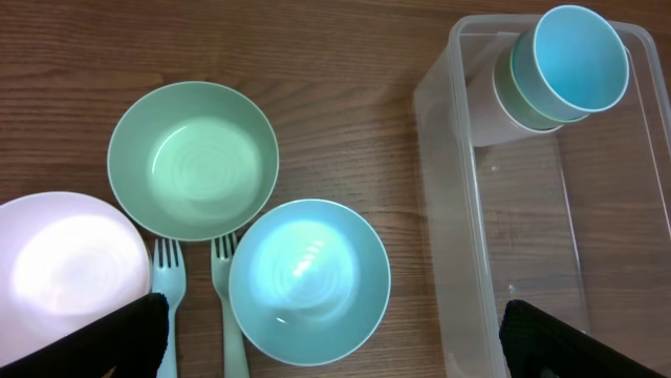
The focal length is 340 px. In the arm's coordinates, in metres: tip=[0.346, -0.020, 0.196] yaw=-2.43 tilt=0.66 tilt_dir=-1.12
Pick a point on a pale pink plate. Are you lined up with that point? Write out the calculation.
Pale pink plate: pixel (76, 266)
Going straight down, the gripper lands at: (288, 270)
Error right in the picture ≈ -0.164 m
Error up in the picture ≈ 0.003 m
Picture right, in the arm's axes = (cos(yaw), sin(yaw)) = (cos(-2.43), sin(-2.43)) = (-0.757, -0.653)
Picture up, in the arm's axes = (-sin(yaw), cos(yaw)) = (0.653, -0.757)
Move = error right × picture right + error up × picture up = -0.164 × (-0.757, -0.653) + 0.003 × (0.653, -0.757) = (0.126, 0.105) m
Target = tip + move = (0.346, -0.020) + (0.126, 0.105) = (0.472, 0.085) m
Length of the move = √(0.126² + 0.105²) = 0.164 m
Lined up (within 0.02 m)? 0.164 ≥ 0.02, so no
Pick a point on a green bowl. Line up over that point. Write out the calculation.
Green bowl: pixel (194, 153)
Going straight down, the gripper lands at: (288, 270)
Error right in the picture ≈ -0.084 m
Error up in the picture ≈ 0.097 m
Picture right, in the arm's axes = (cos(yaw), sin(yaw)) = (cos(-2.43), sin(-2.43)) = (-0.757, -0.653)
Picture up, in the arm's axes = (-sin(yaw), cos(yaw)) = (0.653, -0.757)
Move = error right × picture right + error up × picture up = -0.084 × (-0.757, -0.653) + 0.097 × (0.653, -0.757) = (0.127, -0.019) m
Target = tip + move = (0.346, -0.020) + (0.127, -0.019) = (0.473, -0.039) m
Length of the move = √(0.127² + (-0.019)²) = 0.128 m
Lined up before the move (within 0.02 m)? 0.128 ≥ 0.02, so no
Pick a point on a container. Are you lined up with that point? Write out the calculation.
Container: pixel (546, 226)
Going straight down, the gripper lands at: (288, 270)
Error right in the picture ≈ 0.262 m
Error up in the picture ≈ 0.043 m
Picture right, in the arm's axes = (cos(yaw), sin(yaw)) = (cos(-2.43), sin(-2.43)) = (-0.757, -0.653)
Picture up, in the arm's axes = (-sin(yaw), cos(yaw)) = (0.653, -0.757)
Move = error right × picture right + error up × picture up = 0.262 × (-0.757, -0.653) + 0.043 × (0.653, -0.757) = (-0.170, -0.204) m
Target = tip + move = (0.346, -0.020) + (-0.170, -0.204) = (0.176, -0.224) m
Length of the move = √((-0.170)² + (-0.204)²) = 0.266 m
Lined up (within 0.02 m)? 0.266 ≥ 0.02, so no
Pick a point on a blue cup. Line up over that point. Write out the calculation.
Blue cup: pixel (569, 53)
Going straight down, the gripper lands at: (288, 270)
Error right in the picture ≈ 0.194 m
Error up in the picture ≈ 0.162 m
Picture right, in the arm's axes = (cos(yaw), sin(yaw)) = (cos(-2.43), sin(-2.43)) = (-0.757, -0.653)
Picture up, in the arm's axes = (-sin(yaw), cos(yaw)) = (0.653, -0.757)
Move = error right × picture right + error up × picture up = 0.194 × (-0.757, -0.653) + 0.162 × (0.653, -0.757) = (-0.041, -0.249) m
Target = tip + move = (0.346, -0.020) + (-0.041, -0.249) = (0.305, -0.269) m
Length of the move = √((-0.041)² + (-0.249)²) = 0.252 m
Lined up before the move (within 0.02 m)? 0.252 ≥ 0.02, so no
